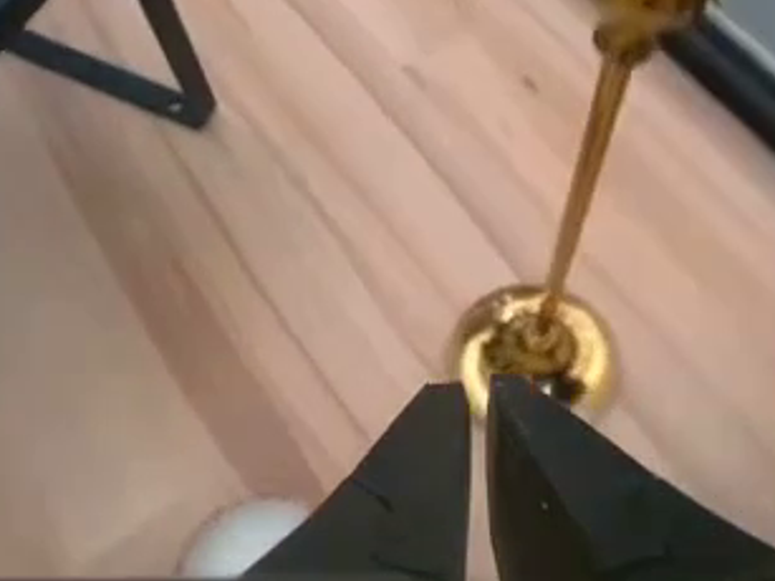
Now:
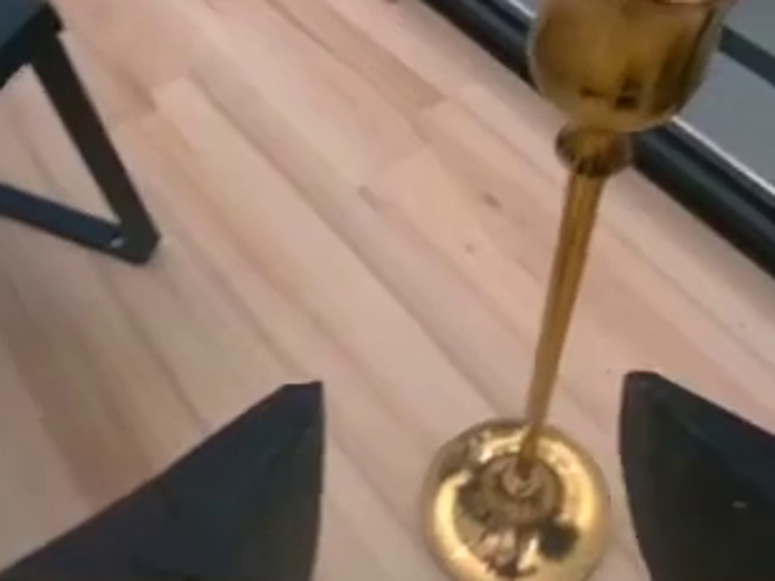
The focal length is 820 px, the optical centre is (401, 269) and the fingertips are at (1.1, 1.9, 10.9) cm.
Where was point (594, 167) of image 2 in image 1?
[624, 57]
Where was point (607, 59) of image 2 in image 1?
out of view
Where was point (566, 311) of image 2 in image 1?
[590, 183]
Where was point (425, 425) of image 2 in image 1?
[454, 286]
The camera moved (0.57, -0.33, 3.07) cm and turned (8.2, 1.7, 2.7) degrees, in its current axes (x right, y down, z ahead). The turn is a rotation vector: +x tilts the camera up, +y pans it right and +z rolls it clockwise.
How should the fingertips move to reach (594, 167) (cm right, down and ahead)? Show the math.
Match in image 1: (624, 57)
Lens distortion: small
Without the rotation = (624, 57) rotated by (-8.2, -1.7, -2.7) degrees = (585, 170)
Disparity in x = 585 - 594 = -9 px, too small to triangulate
Depth ≈ 12.2 cm
Right of the camera = (x - centre x) × depth / focal length = (594 - 401) × 12.2 / 820 = 2.9 cm
Down from the camera = (y - centre y) × depth / focal length = (167 - 269) × 12.2 / 820 = -1.5 cm
Offset = (right, down, depth) - fingertips = (2.9, -1.5, 12.2) - (1.1, 1.9, 10.9) = (1.8, -3.4, 1.3) cm
Would the fingertips close on that exact spot? no
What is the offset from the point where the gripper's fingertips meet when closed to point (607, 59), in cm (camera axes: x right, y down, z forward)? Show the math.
Match in image 1: out of view, so can't triangulate
Depth ≈ 9.4 cm
Right of the camera = (x - centre x) × depth / focal length = (607 - 401) × 9.4 / 820 = 2.4 cm
Down from the camera = (y - centre y) × depth / focal length = (59 - 269) × 9.4 / 820 = -2.4 cm
Offset = (right, down, depth) - fingertips = (2.4, -2.4, 9.4) - (1.1, 1.9, 10.9) = (1.3, -4.3, -1.5) cm
Would the fingertips close on that exact spot? no
